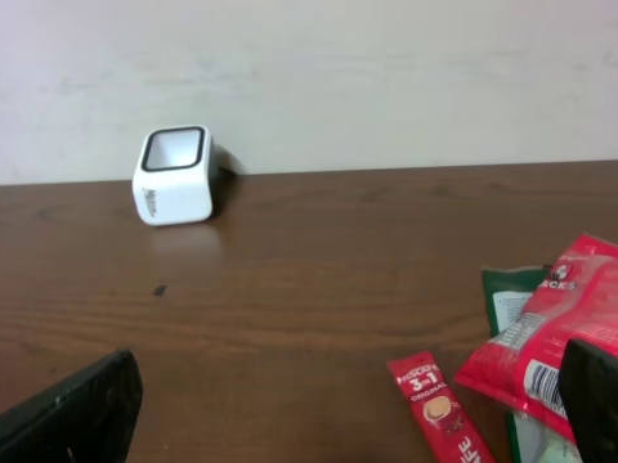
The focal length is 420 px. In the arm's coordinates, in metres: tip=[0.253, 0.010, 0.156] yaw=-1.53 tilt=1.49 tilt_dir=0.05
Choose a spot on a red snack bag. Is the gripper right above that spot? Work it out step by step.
Red snack bag: pixel (590, 323)
Where the gripper would land: below the picture
Error right in the picture ≈ 0.133 m
Error up in the picture ≈ 0.115 m
Picture right, in the arm's axes = (cos(yaw), sin(yaw)) = (cos(-1.53), sin(-1.53)) = (0.041, -0.999)
Picture up, in the arm's axes = (-sin(yaw), cos(yaw)) = (0.999, 0.041)
Move = error right · picture right + error up · picture up = 0.133 · (0.041, -0.999) + 0.115 · (0.999, 0.041) = (0.120, -0.128) m
Goal = tip + move = (0.253, 0.010) + (0.120, -0.128) = (0.373, -0.118) m
Length of the move = √(0.120² + (-0.128)²) = 0.175 m
Lined up (within 0.02 m)? 0.175 ≥ 0.02, so no
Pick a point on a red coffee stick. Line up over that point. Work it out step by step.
Red coffee stick: pixel (442, 412)
Where the gripper would land: below the picture
Error right in the picture ≈ 0.050 m
Error up in the picture ≈ 0.105 m
Picture right, in the arm's axes = (cos(yaw), sin(yaw)) = (cos(-1.53), sin(-1.53)) = (0.041, -0.999)
Picture up, in the arm's axes = (-sin(yaw), cos(yaw)) = (0.999, 0.041)
Move = error right · picture right + error up · picture up = 0.050 · (0.041, -0.999) + 0.105 · (0.999, 0.041) = (0.107, -0.046) m
Goal = tip + move = (0.253, 0.010) + (0.107, -0.046) = (0.360, -0.036) m
Length of the move = √(0.107² + (-0.046)²) = 0.116 m
Lined up to begin with (within 0.02 m)? 0.116 ≥ 0.02, so no
